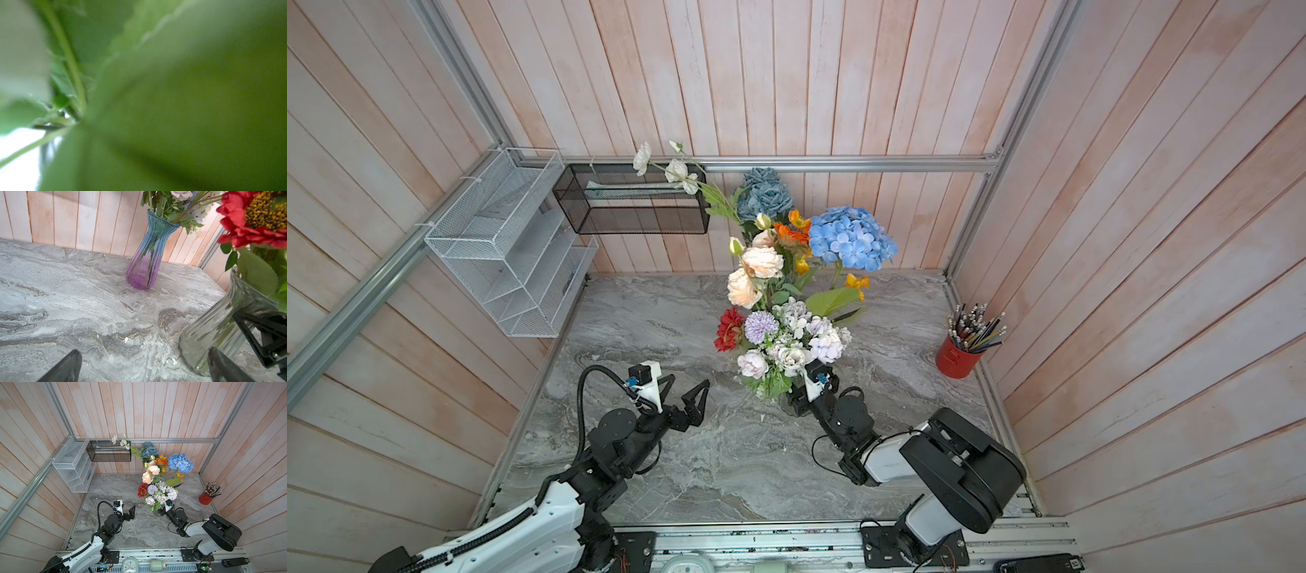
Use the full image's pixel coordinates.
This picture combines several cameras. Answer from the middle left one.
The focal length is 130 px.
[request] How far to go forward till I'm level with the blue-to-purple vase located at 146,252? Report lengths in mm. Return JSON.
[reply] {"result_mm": 315}
